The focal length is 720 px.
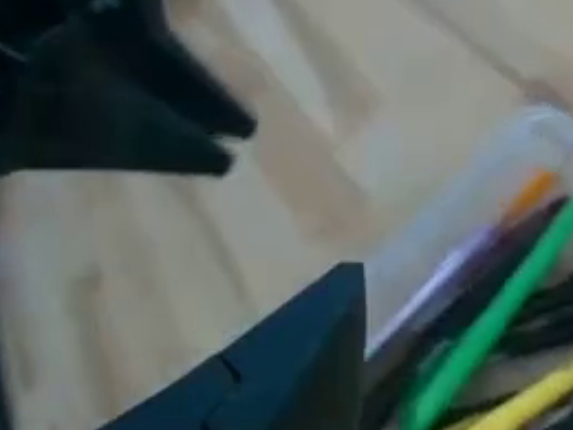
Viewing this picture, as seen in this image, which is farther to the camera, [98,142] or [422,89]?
[422,89]

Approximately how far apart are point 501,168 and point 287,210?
13.5 cm

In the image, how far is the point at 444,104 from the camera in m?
0.384

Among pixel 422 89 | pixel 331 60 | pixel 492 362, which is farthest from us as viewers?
pixel 331 60

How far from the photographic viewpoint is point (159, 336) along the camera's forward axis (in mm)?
456

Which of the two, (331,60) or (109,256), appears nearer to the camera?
(331,60)

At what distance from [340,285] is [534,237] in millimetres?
233

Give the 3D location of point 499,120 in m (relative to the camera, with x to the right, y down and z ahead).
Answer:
(0.109, -0.049, 0.357)

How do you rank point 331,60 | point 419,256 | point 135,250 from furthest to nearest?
point 135,250, point 331,60, point 419,256

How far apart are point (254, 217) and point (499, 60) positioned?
0.173m

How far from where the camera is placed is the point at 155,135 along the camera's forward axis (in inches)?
10.76

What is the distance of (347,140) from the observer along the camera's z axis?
0.421 meters

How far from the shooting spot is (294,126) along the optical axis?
45.6cm

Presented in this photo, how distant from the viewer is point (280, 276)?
1.348ft

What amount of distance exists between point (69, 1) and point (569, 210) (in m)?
0.216

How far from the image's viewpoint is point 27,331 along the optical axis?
546 millimetres

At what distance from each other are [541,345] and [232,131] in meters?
0.157

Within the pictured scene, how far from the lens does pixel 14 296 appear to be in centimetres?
57.8

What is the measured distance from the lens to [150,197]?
1.711 feet

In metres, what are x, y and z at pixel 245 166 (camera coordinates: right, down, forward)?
(-0.024, -0.031, 0.471)

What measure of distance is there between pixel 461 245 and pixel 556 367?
7.8 cm

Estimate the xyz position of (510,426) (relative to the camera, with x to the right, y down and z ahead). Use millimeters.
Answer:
(88, 84, 276)

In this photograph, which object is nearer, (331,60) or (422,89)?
(422,89)
